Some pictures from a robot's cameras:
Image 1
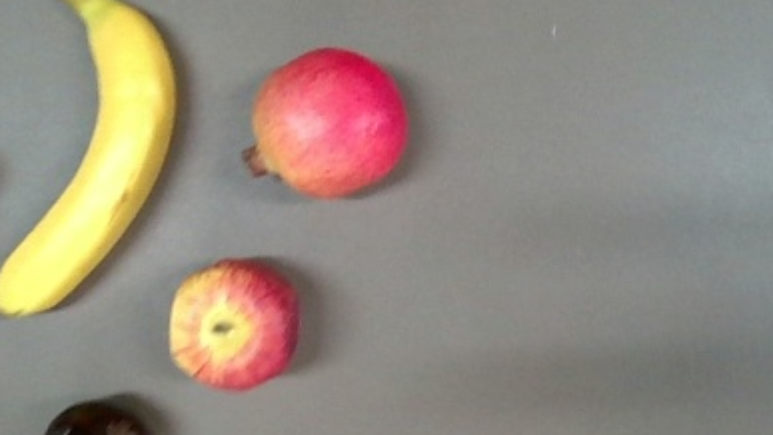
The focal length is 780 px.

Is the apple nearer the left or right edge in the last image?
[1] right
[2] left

[2]

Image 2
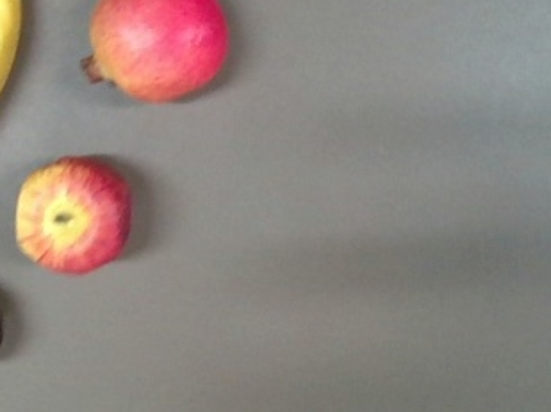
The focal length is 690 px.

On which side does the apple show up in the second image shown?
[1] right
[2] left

[2]

